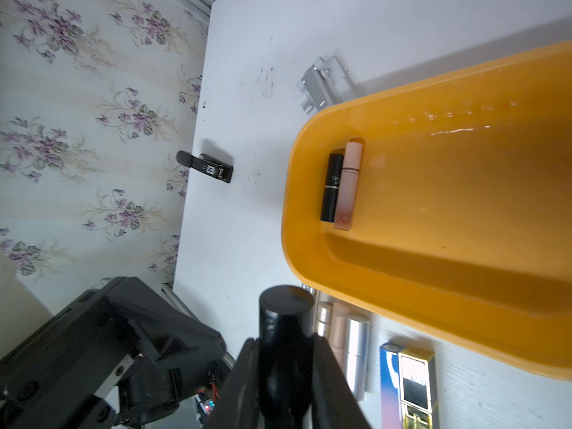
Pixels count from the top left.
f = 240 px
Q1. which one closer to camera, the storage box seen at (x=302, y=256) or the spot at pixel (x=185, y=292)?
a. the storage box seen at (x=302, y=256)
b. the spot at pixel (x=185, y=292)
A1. a.

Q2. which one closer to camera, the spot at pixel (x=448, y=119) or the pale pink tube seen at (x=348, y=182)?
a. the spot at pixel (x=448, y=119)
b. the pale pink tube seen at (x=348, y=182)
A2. a.

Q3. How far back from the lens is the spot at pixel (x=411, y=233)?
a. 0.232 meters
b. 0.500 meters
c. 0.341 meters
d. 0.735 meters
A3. a.

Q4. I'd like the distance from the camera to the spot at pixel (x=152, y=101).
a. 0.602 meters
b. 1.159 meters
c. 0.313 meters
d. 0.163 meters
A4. a.

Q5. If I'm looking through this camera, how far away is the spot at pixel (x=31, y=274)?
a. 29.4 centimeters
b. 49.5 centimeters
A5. b.

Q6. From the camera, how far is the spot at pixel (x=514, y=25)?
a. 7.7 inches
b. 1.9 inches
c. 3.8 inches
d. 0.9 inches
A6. a.

